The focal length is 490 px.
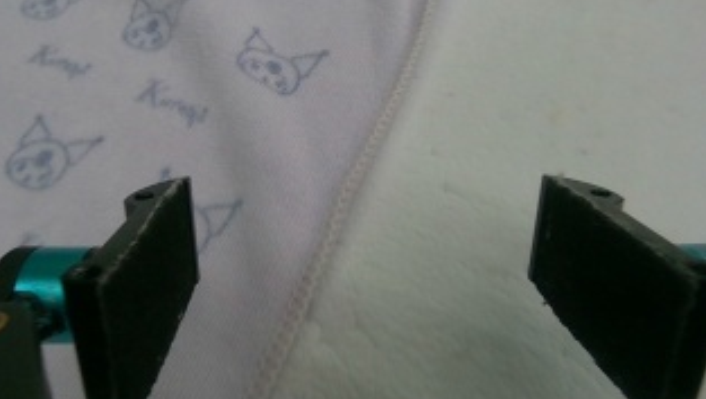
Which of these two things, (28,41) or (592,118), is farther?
(28,41)

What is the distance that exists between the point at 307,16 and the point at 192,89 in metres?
0.05

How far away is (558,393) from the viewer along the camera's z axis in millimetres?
107

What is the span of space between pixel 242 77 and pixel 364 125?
0.145 ft

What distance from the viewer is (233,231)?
5.10 inches

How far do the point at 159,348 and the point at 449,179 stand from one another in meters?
0.09

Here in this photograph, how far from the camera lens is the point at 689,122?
139 millimetres

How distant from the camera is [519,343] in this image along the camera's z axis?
4.43 inches

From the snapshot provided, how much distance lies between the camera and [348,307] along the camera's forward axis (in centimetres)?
11.8

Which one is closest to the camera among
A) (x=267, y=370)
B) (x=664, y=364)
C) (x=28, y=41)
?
(x=664, y=364)

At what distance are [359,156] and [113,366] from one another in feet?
0.29

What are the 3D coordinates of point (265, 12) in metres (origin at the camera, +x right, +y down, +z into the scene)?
(-0.031, -0.066, 0.170)

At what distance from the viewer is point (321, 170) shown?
0.450 feet

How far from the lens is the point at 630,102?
0.14 metres

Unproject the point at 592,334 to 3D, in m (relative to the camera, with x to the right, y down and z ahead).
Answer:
(0.039, 0.022, 0.084)

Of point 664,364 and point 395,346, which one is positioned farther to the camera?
point 395,346

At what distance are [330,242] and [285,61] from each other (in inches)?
2.61

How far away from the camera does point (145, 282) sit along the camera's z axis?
7.7 centimetres

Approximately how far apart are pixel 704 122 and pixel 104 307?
152 millimetres

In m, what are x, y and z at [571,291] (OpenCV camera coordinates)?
(0.038, 0.016, 0.089)

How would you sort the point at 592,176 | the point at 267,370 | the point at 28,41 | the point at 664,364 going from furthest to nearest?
the point at 28,41 > the point at 592,176 > the point at 267,370 > the point at 664,364

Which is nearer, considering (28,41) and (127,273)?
(127,273)

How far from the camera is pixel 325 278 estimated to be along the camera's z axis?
0.12 metres
